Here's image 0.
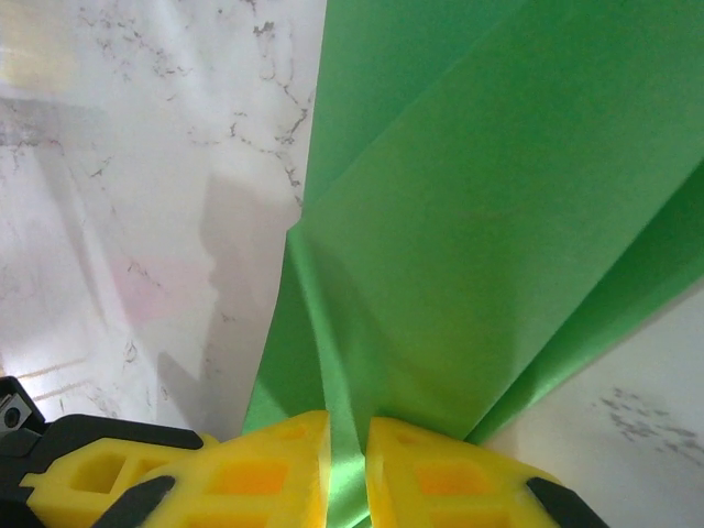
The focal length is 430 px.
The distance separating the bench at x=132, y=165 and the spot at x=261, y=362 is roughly 87 mm.
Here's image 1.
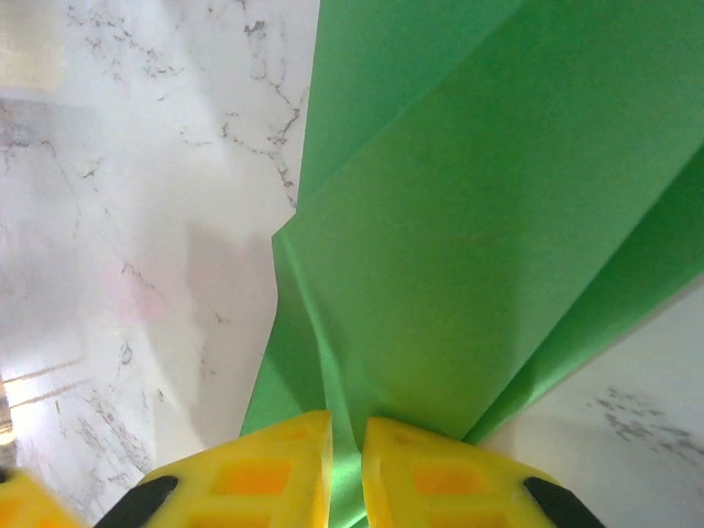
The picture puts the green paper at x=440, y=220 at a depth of 69 mm.
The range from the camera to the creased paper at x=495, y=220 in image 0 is 64 mm.
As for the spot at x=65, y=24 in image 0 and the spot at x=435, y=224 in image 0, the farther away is the spot at x=65, y=24 in image 0.
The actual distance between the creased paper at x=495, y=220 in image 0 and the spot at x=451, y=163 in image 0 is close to 11 mm.
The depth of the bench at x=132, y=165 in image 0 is 145 mm.
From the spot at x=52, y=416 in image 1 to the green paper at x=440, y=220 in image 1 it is 285 mm.
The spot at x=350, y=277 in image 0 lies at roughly 83 mm from the camera.
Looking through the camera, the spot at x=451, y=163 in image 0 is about 67 mm away.
